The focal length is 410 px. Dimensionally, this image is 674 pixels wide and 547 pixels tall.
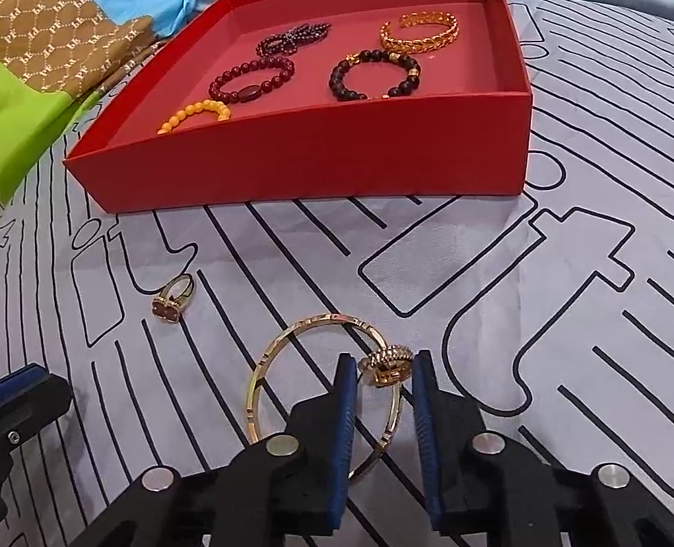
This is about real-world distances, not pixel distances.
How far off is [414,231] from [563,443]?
3.83 inches

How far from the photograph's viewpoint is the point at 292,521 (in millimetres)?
65

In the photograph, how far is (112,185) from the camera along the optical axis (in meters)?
0.203

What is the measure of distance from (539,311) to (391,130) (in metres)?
0.083

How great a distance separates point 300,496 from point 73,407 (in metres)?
0.156

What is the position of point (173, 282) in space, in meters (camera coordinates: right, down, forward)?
(-0.078, 0.005, 0.183)

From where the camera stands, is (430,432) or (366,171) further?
(366,171)

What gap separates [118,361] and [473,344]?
0.505 feet

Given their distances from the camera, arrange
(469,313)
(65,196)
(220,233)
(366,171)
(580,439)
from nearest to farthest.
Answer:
(580,439)
(469,313)
(366,171)
(220,233)
(65,196)

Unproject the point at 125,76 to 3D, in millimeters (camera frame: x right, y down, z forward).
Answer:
(-256, -226, 396)

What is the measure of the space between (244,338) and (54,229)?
20.8 centimetres

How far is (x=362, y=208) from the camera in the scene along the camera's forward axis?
174mm

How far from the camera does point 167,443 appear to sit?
14.1 centimetres

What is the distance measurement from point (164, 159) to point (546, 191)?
17.3cm

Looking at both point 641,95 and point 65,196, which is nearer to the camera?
point 641,95

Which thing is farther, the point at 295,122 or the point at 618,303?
the point at 295,122

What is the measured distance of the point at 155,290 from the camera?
185 mm

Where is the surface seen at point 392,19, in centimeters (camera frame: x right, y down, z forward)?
(3.9, -20.5, 28.3)

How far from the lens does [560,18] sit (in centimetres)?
23.8

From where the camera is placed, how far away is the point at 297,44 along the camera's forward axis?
293mm

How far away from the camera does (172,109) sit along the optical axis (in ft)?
0.911

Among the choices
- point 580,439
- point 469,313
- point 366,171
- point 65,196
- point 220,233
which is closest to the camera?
point 580,439

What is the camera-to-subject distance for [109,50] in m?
0.370
